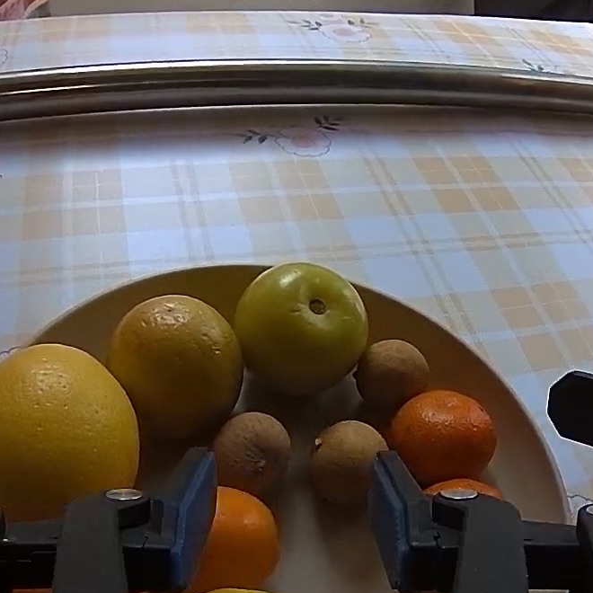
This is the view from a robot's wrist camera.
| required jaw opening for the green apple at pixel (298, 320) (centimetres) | 4.5 |
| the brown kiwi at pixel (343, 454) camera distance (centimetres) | 20.8 |
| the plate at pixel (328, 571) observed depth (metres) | 0.202 |
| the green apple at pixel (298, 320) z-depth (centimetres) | 22.1 |
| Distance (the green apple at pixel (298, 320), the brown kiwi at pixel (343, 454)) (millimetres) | 46 |
